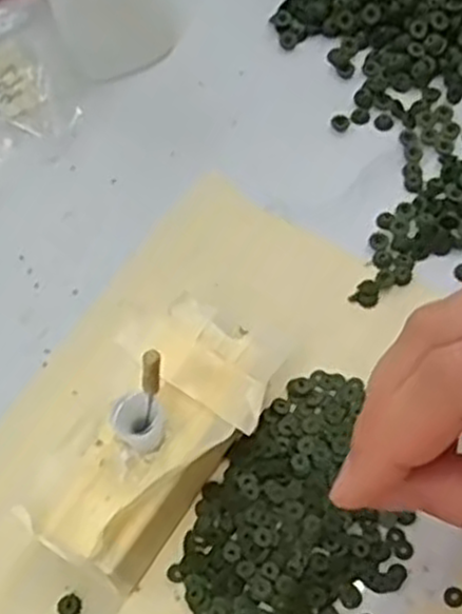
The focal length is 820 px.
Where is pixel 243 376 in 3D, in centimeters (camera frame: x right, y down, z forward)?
(0.4, 2.1, 24.0)

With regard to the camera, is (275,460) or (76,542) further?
(275,460)

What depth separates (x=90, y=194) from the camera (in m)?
0.32

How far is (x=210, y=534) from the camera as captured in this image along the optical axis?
249 mm

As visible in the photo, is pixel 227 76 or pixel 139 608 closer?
pixel 139 608

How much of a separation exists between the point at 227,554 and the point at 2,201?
0.524ft

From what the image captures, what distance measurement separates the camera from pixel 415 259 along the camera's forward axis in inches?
11.47

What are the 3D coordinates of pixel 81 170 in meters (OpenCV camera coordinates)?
(-0.057, -0.051, 0.320)

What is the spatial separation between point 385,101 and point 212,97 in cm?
6.7

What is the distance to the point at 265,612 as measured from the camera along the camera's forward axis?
23.8 centimetres

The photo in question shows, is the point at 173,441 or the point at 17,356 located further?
the point at 17,356

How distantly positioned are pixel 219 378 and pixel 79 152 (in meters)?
0.13

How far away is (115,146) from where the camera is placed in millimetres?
323

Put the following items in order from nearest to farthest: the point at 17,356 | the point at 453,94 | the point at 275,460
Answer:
the point at 275,460
the point at 17,356
the point at 453,94

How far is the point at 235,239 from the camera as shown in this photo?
11.83 inches

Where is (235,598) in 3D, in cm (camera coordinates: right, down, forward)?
(0.1, 8.8, 24.0)

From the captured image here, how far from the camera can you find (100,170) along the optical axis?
319mm

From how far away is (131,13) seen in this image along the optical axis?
0.31 meters

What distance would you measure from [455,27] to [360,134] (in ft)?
0.18

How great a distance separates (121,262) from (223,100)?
80mm

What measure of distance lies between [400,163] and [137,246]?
0.10 m

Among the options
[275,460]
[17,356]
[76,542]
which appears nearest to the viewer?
[76,542]

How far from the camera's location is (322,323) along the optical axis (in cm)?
28.5
